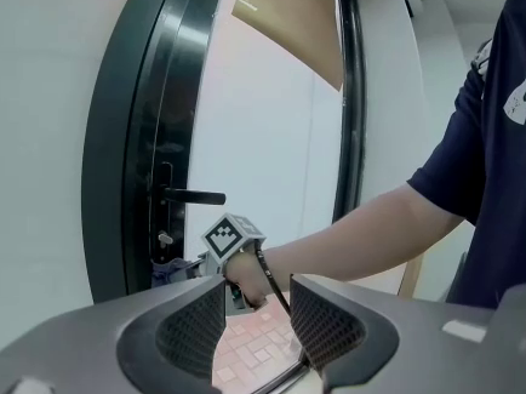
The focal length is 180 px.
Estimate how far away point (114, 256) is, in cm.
25.8
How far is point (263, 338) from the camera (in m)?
0.924
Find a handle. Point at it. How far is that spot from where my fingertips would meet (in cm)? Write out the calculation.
Where the fingertips would meet: pixel (266, 276), depth ~ 11.0 cm
Handle: pixel (190, 198), depth ~ 31.2 cm
Ahead = object depth - fingertip depth = 31.2 - 11.0 = 20.2 cm
Right of the fingertips ~ -11.9 cm
Down from the fingertips ~ -4.3 cm
Distance = sqrt(ahead**2 + right**2 + down**2) = sqrt(20.2**2 + (-11.9)**2 + (-4.3)**2) = 23.8 cm
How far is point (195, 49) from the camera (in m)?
0.316
